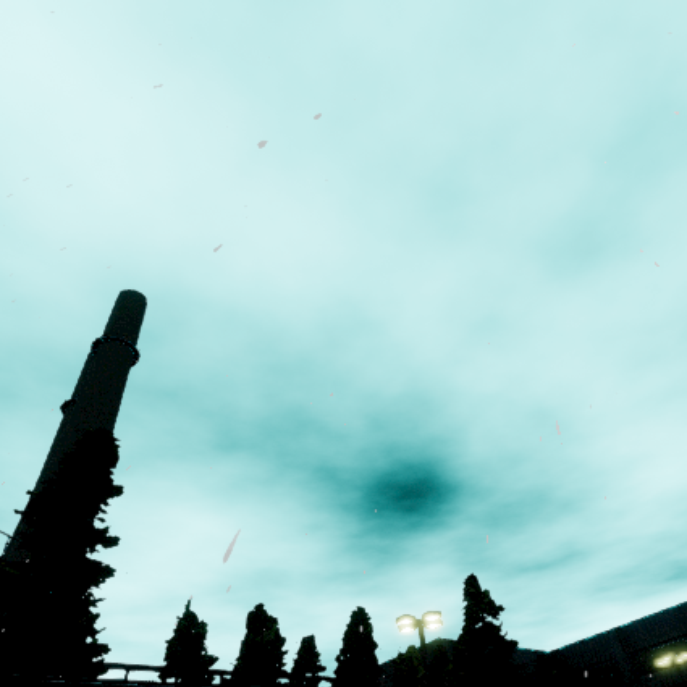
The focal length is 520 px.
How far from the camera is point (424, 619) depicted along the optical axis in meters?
23.5

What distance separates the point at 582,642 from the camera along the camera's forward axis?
4916cm

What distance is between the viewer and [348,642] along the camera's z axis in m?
36.2

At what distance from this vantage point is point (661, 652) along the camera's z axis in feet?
142

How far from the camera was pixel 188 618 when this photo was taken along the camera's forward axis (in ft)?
139

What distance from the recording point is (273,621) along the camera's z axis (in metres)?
39.8
